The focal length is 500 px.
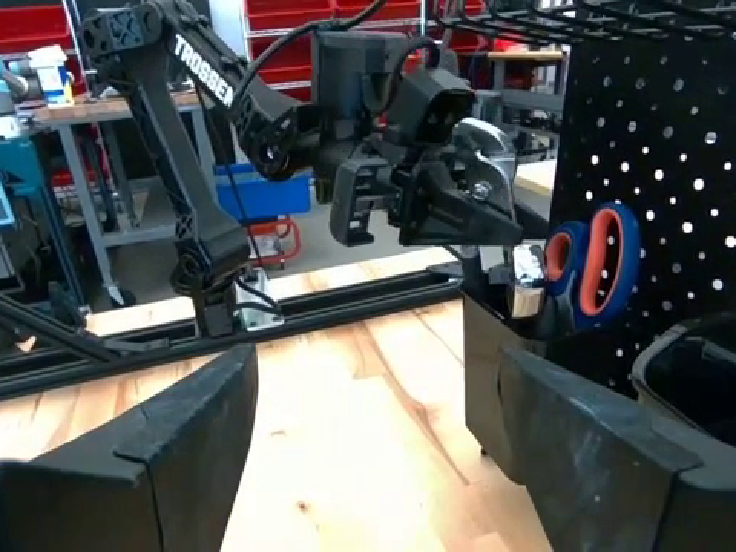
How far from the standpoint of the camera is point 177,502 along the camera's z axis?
0.062m

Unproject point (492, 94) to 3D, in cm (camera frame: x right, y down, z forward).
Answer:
(93.7, -137.7, 382.2)

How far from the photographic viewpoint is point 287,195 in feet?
8.601

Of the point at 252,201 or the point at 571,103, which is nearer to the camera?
the point at 571,103

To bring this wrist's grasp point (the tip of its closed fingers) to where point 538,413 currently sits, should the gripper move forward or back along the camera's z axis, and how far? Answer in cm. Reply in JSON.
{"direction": "back", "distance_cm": 2.0}

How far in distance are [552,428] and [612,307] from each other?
0.893ft

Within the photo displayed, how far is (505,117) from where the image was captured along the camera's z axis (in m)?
4.132

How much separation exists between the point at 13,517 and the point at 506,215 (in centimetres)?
32.4

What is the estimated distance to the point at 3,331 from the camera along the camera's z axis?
64.3cm

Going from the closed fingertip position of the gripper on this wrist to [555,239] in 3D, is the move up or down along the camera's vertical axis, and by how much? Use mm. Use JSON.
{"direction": "up", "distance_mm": 46}

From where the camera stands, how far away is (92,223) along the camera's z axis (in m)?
2.316

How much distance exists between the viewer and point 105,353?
22.90 inches

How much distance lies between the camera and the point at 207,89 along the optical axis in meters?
0.457

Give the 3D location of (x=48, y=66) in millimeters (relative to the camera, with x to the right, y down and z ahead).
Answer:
(-1414, -926, 2074)

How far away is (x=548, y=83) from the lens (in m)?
3.830

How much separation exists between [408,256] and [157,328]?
0.419 metres

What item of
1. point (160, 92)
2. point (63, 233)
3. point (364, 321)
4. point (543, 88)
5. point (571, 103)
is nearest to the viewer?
point (571, 103)

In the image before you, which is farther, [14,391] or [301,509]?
[14,391]

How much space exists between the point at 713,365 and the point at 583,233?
0.516ft

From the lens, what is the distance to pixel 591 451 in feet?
0.249

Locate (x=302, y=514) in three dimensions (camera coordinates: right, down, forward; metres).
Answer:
(-0.055, 0.198, 0.405)

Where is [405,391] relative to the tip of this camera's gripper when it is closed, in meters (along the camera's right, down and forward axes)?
(0.037, 0.107, 0.433)

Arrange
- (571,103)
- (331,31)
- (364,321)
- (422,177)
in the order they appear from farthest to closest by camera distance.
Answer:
(364,321) > (331,31) > (571,103) > (422,177)

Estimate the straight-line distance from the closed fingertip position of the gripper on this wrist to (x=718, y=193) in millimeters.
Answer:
260

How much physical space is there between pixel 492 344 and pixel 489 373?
0.093ft

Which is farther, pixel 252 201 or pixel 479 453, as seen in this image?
pixel 252 201

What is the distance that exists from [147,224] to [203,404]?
2.860 m
